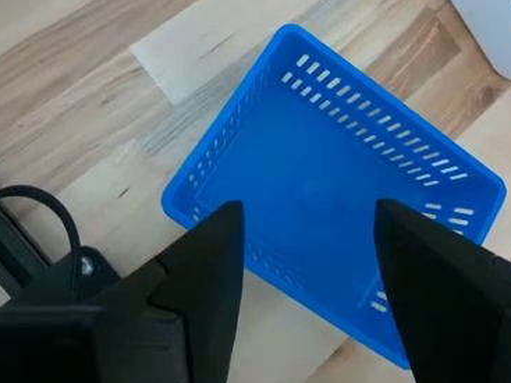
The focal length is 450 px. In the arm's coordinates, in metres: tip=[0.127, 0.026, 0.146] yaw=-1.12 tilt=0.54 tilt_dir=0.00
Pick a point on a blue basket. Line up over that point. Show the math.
Blue basket: pixel (333, 188)
Going straight down, the gripper lands at: (217, 209)
Error right in the image ≈ 0.073 m
Error up in the image ≈ 0.013 m
Image right, in the arm's axes = (cos(yaw), sin(yaw)) = (cos(-1.12), sin(-1.12)) = (0.436, -0.900)
Image up, in the arm's axes = (-sin(yaw), cos(yaw)) = (0.900, 0.436)
Move = error right · image right + error up · image up = 0.073 · (0.436, -0.900) + 0.013 · (0.900, 0.436) = (0.044, -0.060) m
Target = tip + move = (0.127, 0.026) + (0.044, -0.060) = (0.171, -0.034) m
Distance to move = √(0.044² + (-0.060)²) = 0.074 m
Lined up already (within 0.02 m)? 0.074 ≥ 0.02, so no
